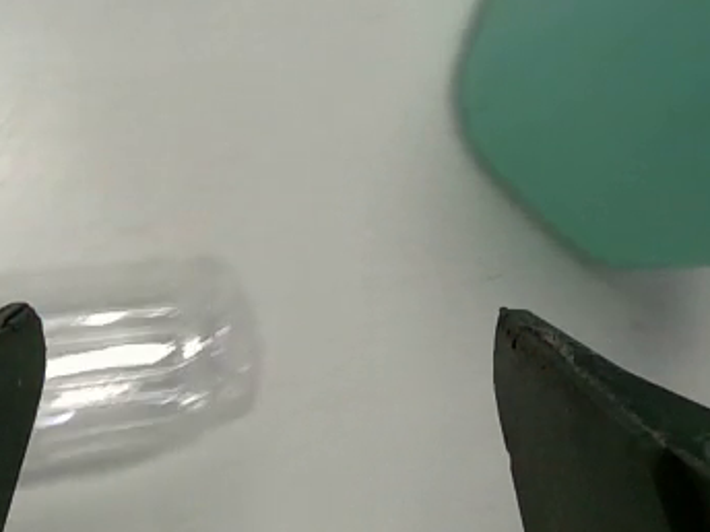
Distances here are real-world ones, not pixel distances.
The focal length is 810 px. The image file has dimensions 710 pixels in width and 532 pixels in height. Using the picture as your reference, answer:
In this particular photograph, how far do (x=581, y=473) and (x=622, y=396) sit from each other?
1.2 centimetres

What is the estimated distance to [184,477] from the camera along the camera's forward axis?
0.325 meters

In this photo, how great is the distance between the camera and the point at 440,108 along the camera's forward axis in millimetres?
432

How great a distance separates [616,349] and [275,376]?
0.797 feet

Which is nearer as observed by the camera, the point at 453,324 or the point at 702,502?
the point at 702,502

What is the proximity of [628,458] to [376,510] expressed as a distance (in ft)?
1.002

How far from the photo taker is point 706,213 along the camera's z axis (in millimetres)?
391

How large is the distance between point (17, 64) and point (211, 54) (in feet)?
0.281

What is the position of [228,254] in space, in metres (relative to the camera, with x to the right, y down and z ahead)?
(-0.055, -0.005, 0.345)

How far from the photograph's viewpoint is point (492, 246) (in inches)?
17.56

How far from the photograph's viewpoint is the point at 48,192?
0.299 m

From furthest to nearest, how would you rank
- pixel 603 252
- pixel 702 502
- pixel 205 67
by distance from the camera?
pixel 603 252, pixel 205 67, pixel 702 502

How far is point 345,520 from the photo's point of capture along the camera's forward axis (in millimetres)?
371

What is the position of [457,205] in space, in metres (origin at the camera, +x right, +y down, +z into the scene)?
(0.053, -0.032, 0.432)

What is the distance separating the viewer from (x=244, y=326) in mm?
347

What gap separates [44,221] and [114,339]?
5.3 centimetres

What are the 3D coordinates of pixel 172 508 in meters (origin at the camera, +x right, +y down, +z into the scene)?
(-0.073, 0.096, 0.320)

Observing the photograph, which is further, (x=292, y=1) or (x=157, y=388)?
(x=292, y=1)

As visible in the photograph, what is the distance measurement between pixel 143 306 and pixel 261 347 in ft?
0.188

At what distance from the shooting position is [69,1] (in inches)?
12.20

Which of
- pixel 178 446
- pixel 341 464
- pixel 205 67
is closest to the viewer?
pixel 178 446

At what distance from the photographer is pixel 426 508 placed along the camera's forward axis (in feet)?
1.314

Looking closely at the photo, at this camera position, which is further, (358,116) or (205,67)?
(358,116)
